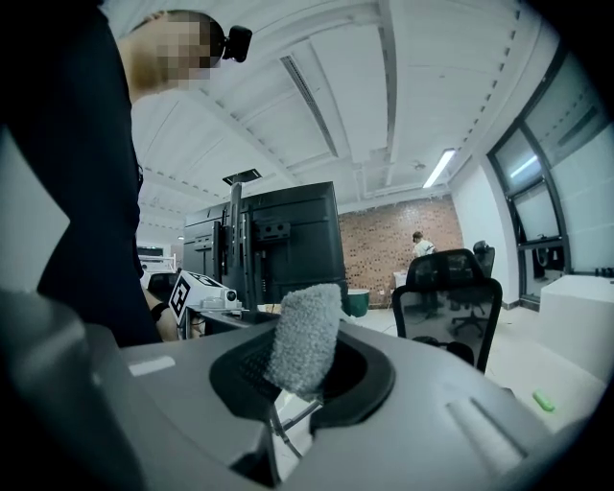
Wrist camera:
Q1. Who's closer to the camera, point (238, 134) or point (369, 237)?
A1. Should be point (238, 134).

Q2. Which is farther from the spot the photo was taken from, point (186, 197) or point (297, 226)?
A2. Point (186, 197), it's more distant.

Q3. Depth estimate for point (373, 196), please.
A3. The depth is 3.31 meters.

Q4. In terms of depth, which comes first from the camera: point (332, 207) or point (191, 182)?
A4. Going with point (332, 207).

